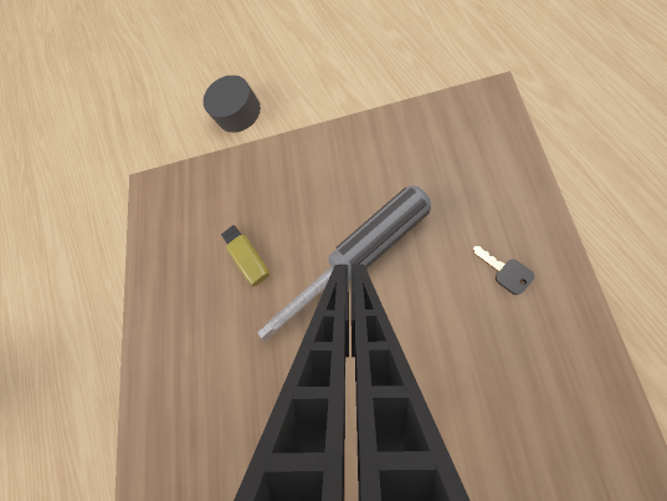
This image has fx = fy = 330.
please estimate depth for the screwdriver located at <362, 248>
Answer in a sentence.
From the look of it, the screwdriver located at <362, 248> is 8.1 inches from the camera.
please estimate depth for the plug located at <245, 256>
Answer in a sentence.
From the look of it, the plug located at <245, 256> is 9.4 inches from the camera.
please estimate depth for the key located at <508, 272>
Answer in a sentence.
From the look of it, the key located at <508, 272> is 7.8 inches from the camera.
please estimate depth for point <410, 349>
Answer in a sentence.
From the look of it, point <410, 349> is 8.0 inches from the camera.
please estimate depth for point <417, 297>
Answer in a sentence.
From the look of it, point <417, 297> is 8.3 inches from the camera.
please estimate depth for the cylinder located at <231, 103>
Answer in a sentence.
From the look of it, the cylinder located at <231, 103> is 10.6 inches from the camera.
